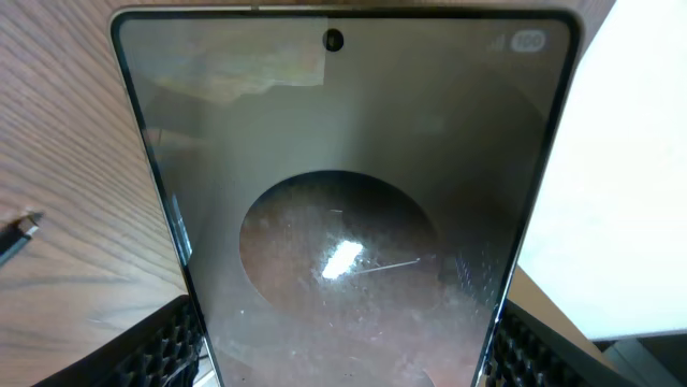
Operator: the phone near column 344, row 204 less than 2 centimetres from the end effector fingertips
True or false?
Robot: false
